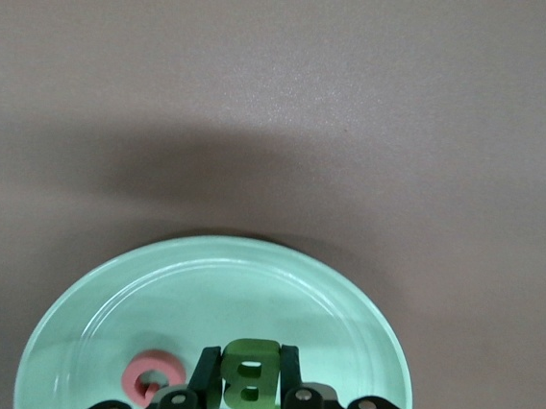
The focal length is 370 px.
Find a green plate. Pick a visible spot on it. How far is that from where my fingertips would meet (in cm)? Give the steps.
Where the fingertips would meet: pixel (249, 367), depth ≈ 16.4 cm
Green plate: pixel (179, 297), depth ≈ 19.2 cm
Ahead = object depth - fingertip depth = 19.2 - 16.4 = 2.8 cm
Right of the fingertips ≈ -3.8 cm
Down from the fingertips ≈ -2.6 cm
Straight-line distance = √(ahead² + right² + down²) = √(2.8² + (-3.8)² + (-2.6)²) = 5.4 cm
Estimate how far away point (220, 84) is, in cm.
17.2
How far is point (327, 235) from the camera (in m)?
0.192
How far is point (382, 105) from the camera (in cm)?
17.7
